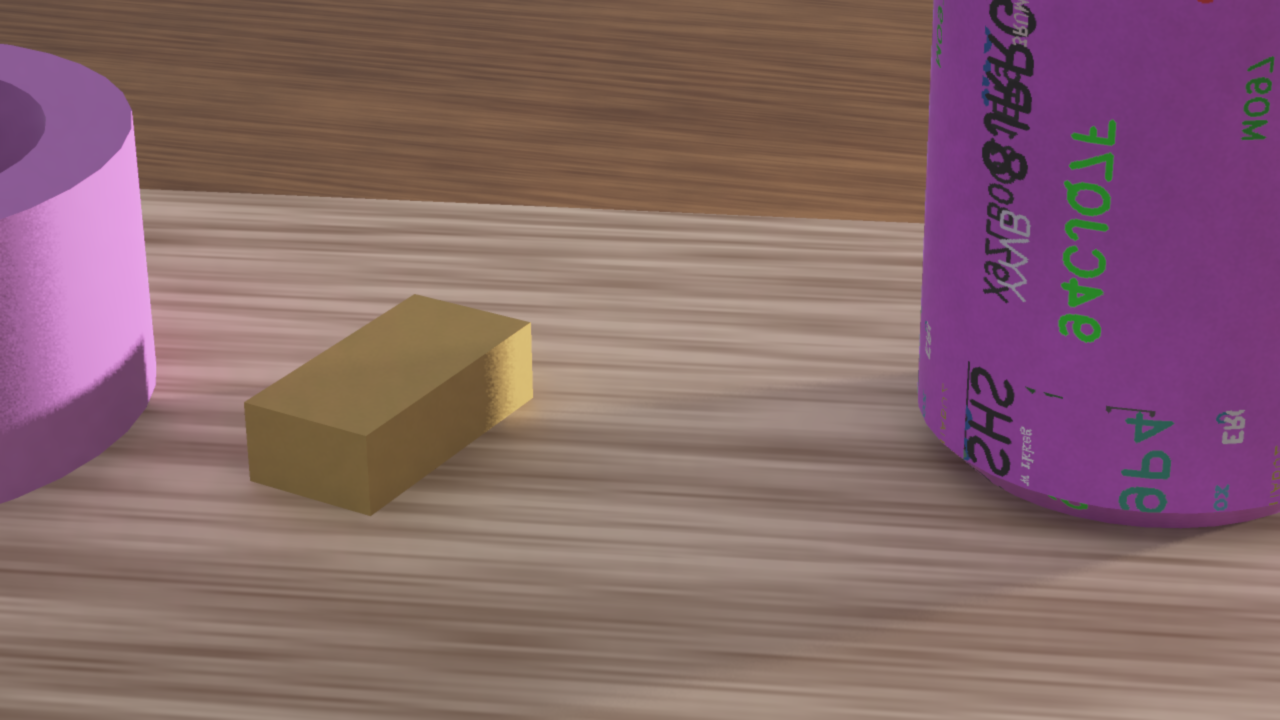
> How far does the camera sit from pixel (1086, 43)?
Looks like 39.0 cm.
> From the camera's point of view, is pixel (836, 211) more than 300 cm away? (Y/N)
N
> How long would a straight line from pixel (1086, 43) to the block @ (388, 403) be?
I'd say 12.6 cm.
> is the block @ (388, 403) behind pixel (471, 122) depth-wise
(Y/N)
N
> In terms of distance to the camera, which is greater: pixel (74, 113) or pixel (1247, 207)?
Pixel (74, 113) sits farther back.
> Guess how far pixel (1153, 566) is from the lens.
It's roughly 41.5 cm from the lens.
> Tell me how far into the scene pixel (532, 678) sits, measured from the camera.
Somewhere near 38.8 cm.
